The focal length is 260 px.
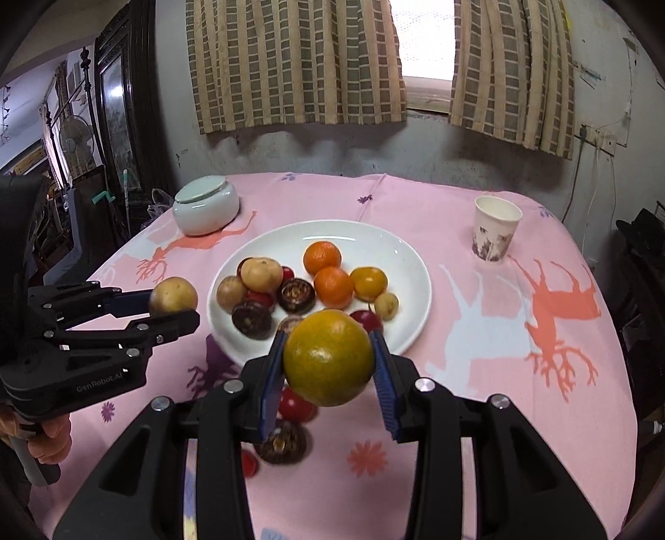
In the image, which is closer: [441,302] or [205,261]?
[441,302]

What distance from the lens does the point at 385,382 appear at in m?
0.087

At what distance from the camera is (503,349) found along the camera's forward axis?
0.220 m

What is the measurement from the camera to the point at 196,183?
1.422 ft

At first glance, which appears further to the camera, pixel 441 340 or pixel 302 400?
pixel 441 340

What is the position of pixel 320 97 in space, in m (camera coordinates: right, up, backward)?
(-0.039, 0.564, -0.706)

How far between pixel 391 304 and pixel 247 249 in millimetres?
212

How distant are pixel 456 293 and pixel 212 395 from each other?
0.292 meters

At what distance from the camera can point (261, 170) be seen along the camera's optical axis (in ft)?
3.714

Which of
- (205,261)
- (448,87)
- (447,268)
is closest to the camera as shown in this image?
(447,268)

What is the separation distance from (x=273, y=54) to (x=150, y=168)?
90.3 centimetres

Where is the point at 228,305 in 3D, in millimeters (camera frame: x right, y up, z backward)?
(-114, -38, -265)

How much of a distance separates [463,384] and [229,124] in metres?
1.145

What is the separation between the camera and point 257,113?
91.7 centimetres

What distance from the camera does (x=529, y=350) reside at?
0.684 feet

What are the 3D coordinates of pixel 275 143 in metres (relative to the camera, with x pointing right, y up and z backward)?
(-0.253, 0.561, -1.026)

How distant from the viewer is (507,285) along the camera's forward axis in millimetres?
284

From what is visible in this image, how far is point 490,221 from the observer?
28.1 centimetres

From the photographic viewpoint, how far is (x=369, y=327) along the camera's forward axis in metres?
0.227

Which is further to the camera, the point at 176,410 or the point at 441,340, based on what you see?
the point at 441,340

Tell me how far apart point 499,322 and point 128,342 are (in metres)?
0.333

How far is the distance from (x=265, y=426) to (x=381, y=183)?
53.0 centimetres

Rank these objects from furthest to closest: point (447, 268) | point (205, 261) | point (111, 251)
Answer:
point (111, 251), point (205, 261), point (447, 268)
